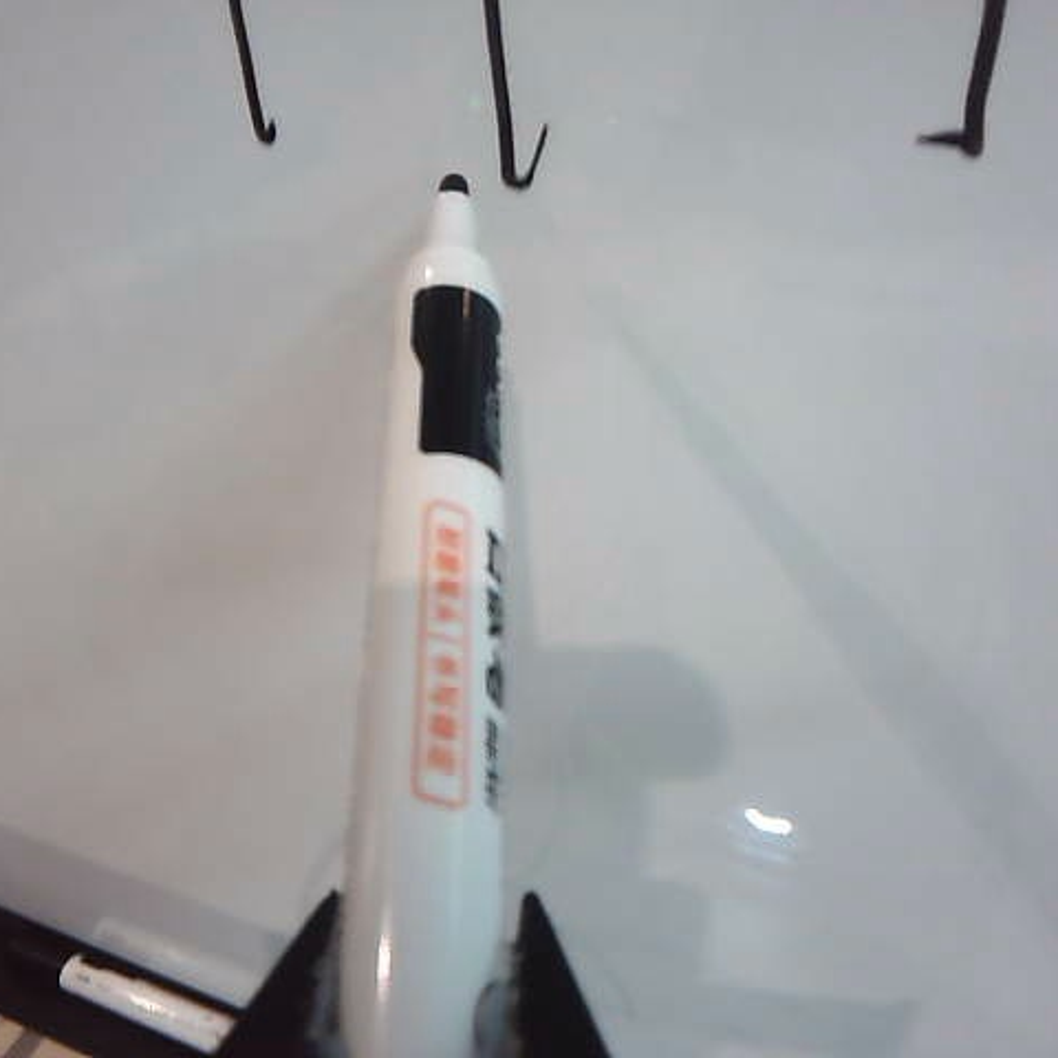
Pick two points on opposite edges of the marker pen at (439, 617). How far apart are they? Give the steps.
True size ≈ 1.4 cm
Opposite edges: (371, 616), (501, 619)
Size in the image = √((501 − 371)² + (619 − 616)²) = 130 px
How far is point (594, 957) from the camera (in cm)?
29.5
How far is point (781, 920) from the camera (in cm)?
25.6
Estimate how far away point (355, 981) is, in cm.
8.4
